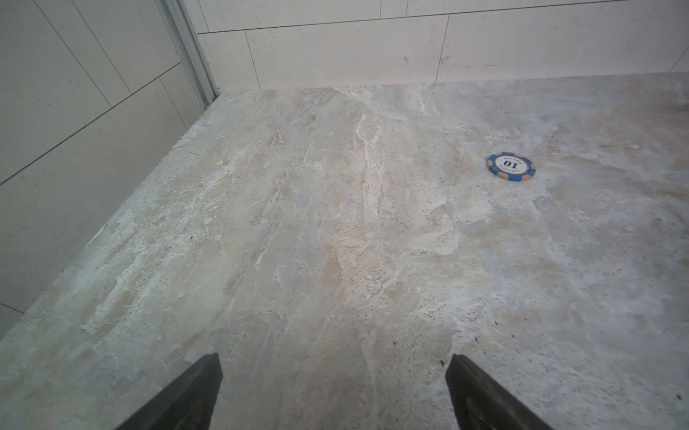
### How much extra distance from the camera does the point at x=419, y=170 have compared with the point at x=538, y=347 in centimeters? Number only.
10.7

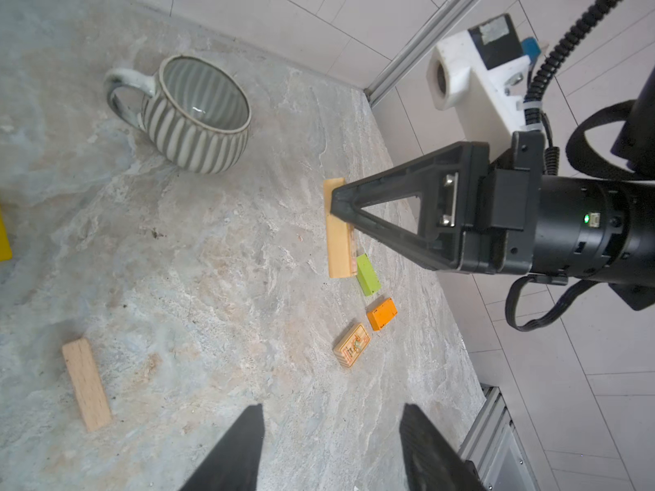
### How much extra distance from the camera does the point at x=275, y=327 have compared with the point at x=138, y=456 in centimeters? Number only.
11.3

